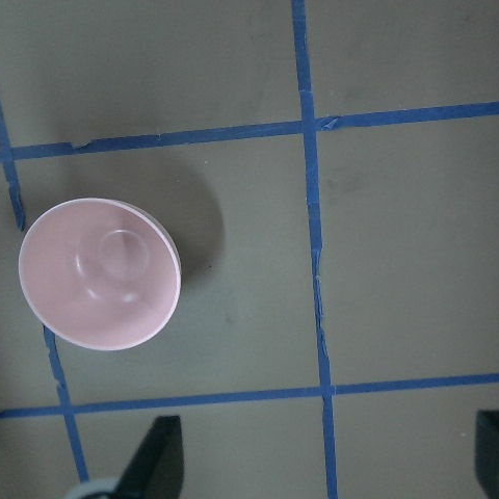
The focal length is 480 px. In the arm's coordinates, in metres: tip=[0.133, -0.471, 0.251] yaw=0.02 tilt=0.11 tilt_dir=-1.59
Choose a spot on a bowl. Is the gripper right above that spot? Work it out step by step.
Bowl: pixel (99, 269)
Where the gripper would land: (307, 256)
Offset right in the picture ~ -0.179 m
Offset up in the picture ~ -0.008 m
Picture right, in the arm's axes = (cos(yaw), sin(yaw)) = (cos(0.02), sin(0.02)) = (1.000, 0.020)
Picture up, in the arm's axes = (-sin(yaw), cos(yaw)) = (-0.020, 1.000)
Move = offset right * picture right + offset up * picture up = -0.179 * (1.000, 0.020) + (-0.008) * (-0.020, 1.000) = (-0.179, -0.012) m
Goal = tip + move = (0.133, -0.471) + (-0.179, -0.012) = (-0.046, -0.483) m
Length of the move = sqrt((-0.179)**2 + (-0.012)**2) = 0.179 m
Lined up (within 0.02 m)? 0.179 >= 0.02, so no
